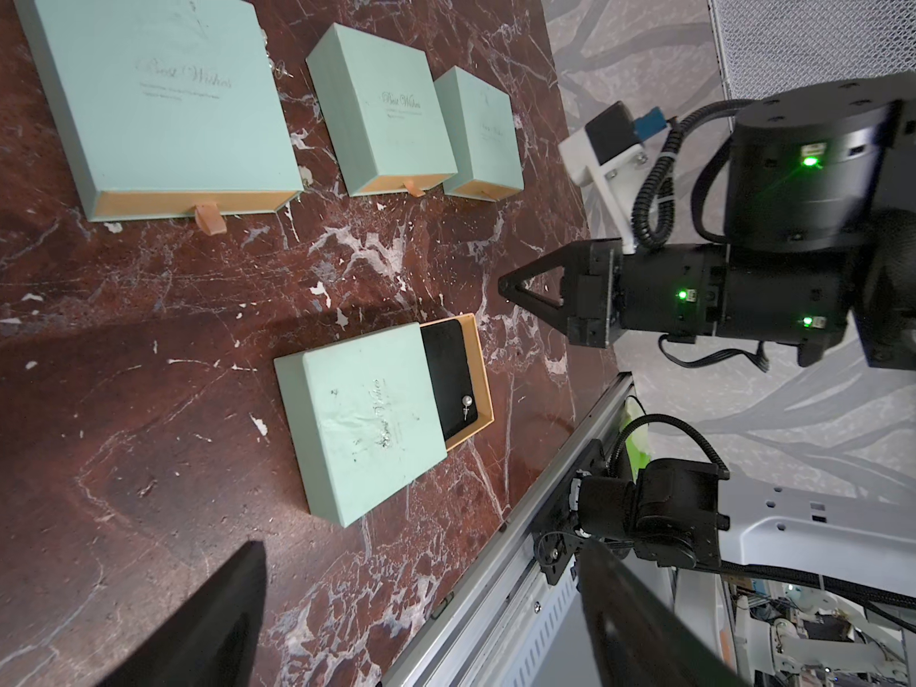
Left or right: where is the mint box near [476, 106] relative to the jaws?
right
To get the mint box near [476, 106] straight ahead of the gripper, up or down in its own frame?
up
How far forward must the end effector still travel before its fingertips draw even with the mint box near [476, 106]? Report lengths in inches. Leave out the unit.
13.6
